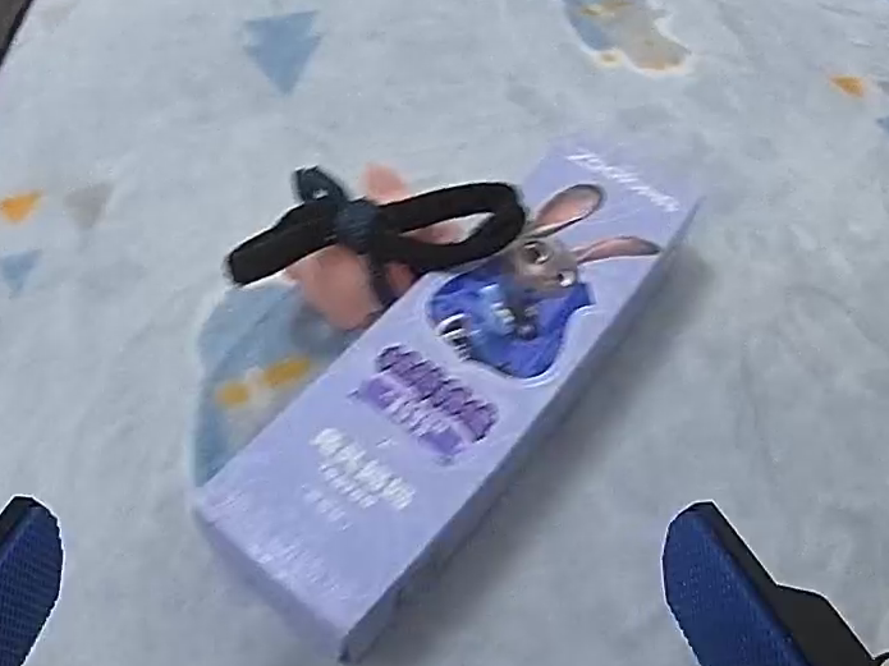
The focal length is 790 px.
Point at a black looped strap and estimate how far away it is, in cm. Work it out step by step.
Pixel: (331, 216)
Edges: (267, 230), (503, 248)
Size in the image = sqrt((503 - 267)^2 + (248 - 230)^2) = 237 px
Actual size: about 5.9 cm
Distance from the camera = focal length * actual size / size in the image = 790 * 5.9 / 237 = 19.7 cm
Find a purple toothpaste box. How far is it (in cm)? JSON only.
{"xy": [366, 482], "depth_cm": 15.5}
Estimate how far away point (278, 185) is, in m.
0.252
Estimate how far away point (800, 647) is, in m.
0.072
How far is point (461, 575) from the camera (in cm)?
17.3
